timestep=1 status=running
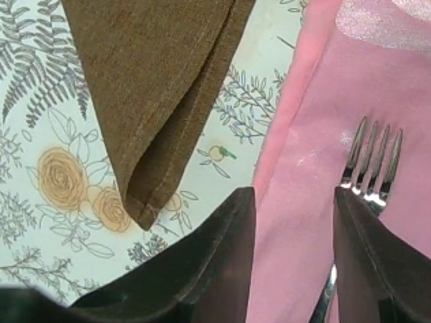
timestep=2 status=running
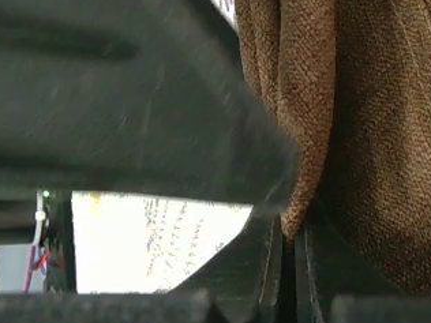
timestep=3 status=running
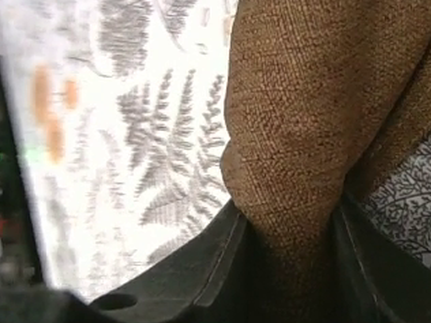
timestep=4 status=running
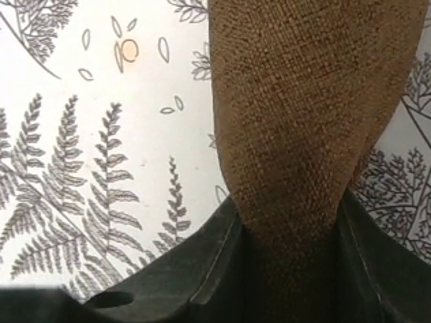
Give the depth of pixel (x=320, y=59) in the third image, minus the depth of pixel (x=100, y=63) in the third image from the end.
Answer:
2.3 centimeters
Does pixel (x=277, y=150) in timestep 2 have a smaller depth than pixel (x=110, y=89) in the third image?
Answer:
yep
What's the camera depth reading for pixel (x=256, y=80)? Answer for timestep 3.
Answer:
11.7 centimeters
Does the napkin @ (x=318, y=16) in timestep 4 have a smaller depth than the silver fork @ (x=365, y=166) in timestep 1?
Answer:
yep
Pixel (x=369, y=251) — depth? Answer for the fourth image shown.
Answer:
9.4 centimeters
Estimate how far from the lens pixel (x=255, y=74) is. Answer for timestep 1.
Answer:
25.7 centimeters
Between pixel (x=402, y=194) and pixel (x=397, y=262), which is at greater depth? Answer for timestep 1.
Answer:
pixel (x=402, y=194)
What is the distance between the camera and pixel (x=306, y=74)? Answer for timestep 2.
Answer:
11.3 centimeters
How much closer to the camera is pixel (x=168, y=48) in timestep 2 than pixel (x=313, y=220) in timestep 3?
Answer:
3.4 centimeters
